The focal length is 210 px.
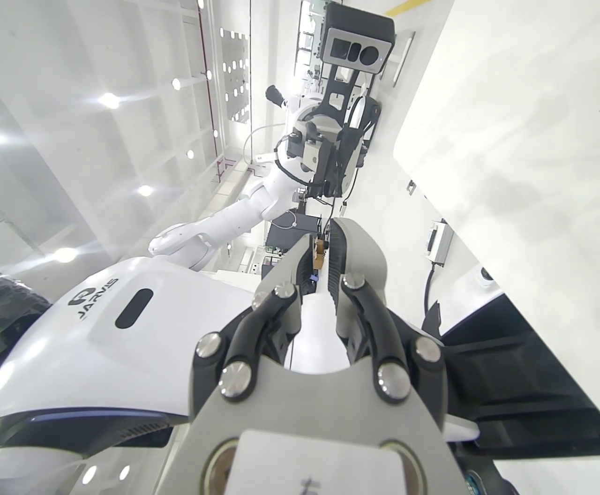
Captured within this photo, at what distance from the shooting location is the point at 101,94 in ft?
12.042

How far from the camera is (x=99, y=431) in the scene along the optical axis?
11.45 inches

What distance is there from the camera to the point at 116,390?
0.923 feet

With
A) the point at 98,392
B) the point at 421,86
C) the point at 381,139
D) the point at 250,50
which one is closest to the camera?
the point at 98,392

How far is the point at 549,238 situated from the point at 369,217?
241.9 cm

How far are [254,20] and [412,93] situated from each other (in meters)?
5.940

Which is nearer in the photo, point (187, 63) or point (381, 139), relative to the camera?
point (381, 139)

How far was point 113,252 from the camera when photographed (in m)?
4.336

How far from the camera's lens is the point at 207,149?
6.533 metres

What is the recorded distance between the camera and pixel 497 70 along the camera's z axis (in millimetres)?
338

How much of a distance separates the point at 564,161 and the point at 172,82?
686.1 centimetres

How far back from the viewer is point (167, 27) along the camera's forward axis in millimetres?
4559

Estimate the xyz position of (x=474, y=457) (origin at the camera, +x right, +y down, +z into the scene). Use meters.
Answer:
(0.417, 0.603, 0.555)

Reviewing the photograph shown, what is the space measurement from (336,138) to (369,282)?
0.194 m

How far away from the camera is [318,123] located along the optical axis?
0.835 ft

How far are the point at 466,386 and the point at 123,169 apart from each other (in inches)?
234.02

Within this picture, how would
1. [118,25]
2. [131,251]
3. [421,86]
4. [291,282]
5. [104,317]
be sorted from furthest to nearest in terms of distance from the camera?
[131,251], [118,25], [421,86], [104,317], [291,282]

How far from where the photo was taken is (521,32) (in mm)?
304

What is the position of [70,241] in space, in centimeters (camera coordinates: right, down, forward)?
(-430.8, 17.8, 362.9)

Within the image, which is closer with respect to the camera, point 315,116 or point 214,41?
point 315,116

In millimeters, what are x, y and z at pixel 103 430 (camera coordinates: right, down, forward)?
(-304, 283, 293)

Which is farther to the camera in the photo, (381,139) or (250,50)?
(250,50)

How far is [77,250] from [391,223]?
17.494 ft
